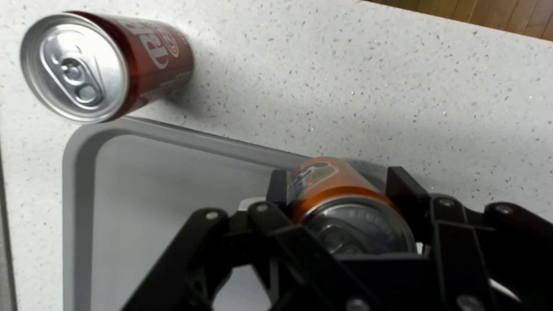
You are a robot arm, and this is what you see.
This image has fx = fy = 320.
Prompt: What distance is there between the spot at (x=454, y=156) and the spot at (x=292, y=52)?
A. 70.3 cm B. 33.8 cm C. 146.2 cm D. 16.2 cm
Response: D

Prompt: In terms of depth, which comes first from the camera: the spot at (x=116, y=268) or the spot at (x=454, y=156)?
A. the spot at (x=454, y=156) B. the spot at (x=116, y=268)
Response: A

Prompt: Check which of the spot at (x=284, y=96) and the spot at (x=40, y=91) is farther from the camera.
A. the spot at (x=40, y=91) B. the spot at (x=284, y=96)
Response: B

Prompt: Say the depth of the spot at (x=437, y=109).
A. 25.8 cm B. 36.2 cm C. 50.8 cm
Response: A

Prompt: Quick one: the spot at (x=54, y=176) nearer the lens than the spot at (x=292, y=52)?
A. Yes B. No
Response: B

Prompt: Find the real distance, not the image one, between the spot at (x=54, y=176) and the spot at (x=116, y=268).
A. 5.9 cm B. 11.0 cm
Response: B

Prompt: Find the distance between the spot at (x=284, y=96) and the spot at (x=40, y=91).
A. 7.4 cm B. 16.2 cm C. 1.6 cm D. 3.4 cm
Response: B

